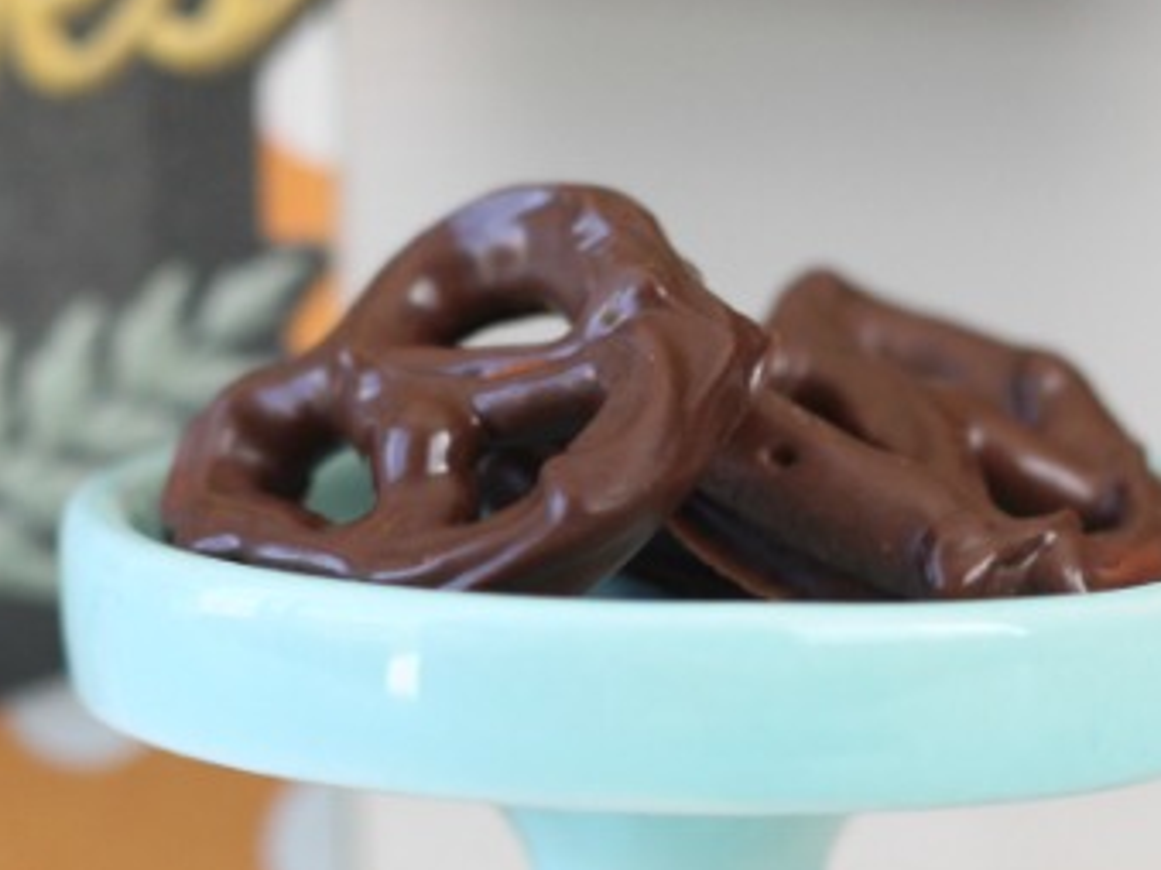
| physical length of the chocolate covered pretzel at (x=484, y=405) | 5 centimeters |
